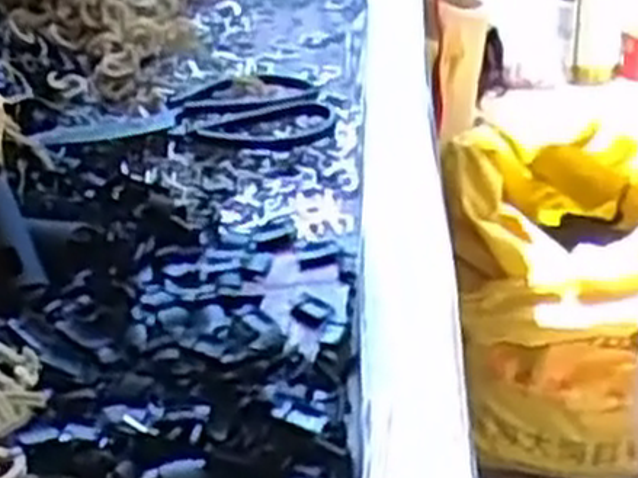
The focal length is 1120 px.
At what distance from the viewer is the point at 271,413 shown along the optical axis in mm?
453

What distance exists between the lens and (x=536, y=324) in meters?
1.267

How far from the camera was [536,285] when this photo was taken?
4.112ft

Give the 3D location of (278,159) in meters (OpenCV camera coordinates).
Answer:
(-0.025, -0.049, 0.690)

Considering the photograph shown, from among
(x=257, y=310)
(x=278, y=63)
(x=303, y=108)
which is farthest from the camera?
(x=278, y=63)

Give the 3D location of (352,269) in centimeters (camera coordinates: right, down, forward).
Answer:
(1.7, 1.6, 58.5)

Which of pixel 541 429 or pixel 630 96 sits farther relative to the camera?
pixel 630 96

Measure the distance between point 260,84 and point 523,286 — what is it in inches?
23.05

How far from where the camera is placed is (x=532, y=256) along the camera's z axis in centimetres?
125.7

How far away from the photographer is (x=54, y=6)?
31.81 inches

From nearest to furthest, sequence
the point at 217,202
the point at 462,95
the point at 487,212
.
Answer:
the point at 217,202, the point at 487,212, the point at 462,95

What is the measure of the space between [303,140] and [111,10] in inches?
7.91

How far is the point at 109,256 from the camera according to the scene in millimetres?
581

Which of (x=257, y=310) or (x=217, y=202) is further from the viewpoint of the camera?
(x=217, y=202)

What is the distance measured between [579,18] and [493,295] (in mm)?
865

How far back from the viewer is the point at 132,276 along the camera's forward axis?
574mm

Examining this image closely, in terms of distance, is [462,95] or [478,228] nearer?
[478,228]

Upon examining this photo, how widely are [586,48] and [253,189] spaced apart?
4.848 feet

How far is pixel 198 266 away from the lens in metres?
0.593

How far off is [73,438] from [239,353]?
0.305 feet

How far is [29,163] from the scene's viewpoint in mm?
636

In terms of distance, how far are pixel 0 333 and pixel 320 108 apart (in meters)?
0.301

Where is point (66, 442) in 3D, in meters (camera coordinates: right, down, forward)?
(-0.099, 0.080, 0.431)
